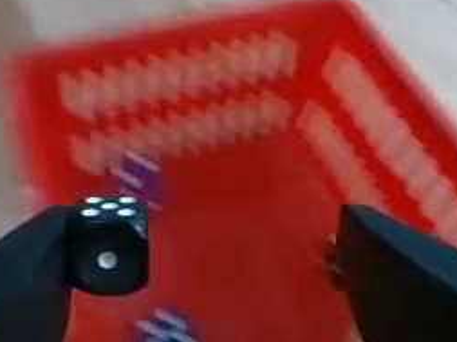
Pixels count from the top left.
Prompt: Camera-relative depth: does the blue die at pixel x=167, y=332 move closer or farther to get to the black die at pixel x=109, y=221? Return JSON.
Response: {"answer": "closer"}

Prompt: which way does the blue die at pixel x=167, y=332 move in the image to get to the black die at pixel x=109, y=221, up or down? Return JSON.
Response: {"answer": "up"}

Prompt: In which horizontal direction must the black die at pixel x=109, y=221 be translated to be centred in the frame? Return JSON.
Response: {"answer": "right"}

